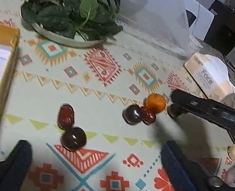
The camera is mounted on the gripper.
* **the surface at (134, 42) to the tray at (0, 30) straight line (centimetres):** 31
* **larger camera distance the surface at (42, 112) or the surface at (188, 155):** surface at (188, 155)
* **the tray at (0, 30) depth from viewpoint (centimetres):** 21
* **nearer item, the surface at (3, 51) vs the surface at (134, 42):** surface at (3, 51)
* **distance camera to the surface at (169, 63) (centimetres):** 46
